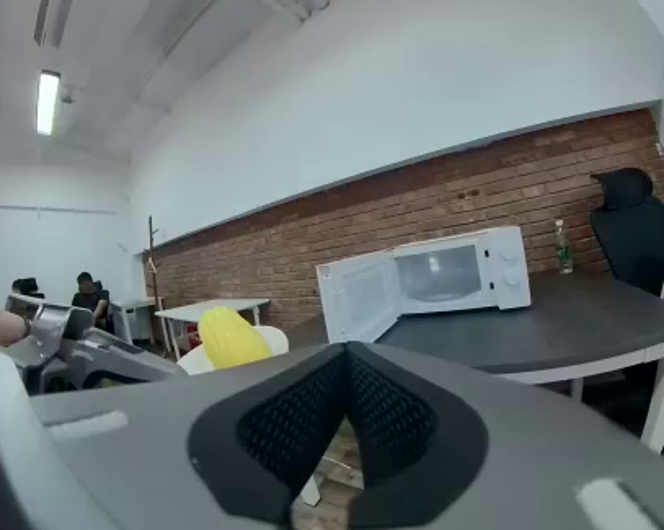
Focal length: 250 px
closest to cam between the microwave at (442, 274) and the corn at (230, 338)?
corn
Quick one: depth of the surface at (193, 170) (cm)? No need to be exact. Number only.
217
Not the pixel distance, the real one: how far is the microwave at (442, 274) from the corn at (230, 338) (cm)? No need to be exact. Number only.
77
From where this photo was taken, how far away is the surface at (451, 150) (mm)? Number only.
1027
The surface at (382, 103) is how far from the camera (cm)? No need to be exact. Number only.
111
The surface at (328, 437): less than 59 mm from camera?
no
